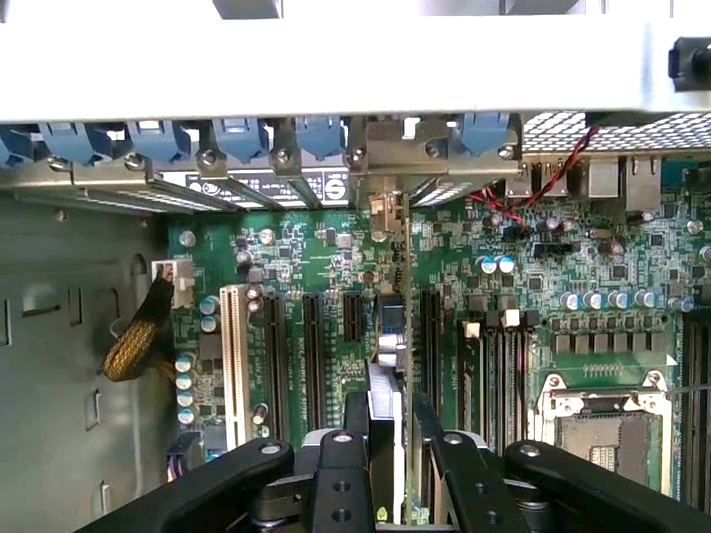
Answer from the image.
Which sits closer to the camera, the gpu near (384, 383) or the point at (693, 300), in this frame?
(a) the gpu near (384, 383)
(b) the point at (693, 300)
a
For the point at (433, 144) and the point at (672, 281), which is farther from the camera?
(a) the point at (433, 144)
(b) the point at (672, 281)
b
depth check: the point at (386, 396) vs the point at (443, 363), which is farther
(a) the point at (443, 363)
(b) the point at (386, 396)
a
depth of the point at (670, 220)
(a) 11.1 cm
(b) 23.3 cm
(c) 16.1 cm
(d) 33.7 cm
b
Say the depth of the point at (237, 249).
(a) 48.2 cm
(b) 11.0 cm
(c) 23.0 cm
c
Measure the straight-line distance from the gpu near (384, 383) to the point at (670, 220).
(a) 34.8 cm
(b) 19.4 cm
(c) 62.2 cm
b
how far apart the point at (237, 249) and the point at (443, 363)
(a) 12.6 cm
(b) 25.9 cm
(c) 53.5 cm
a
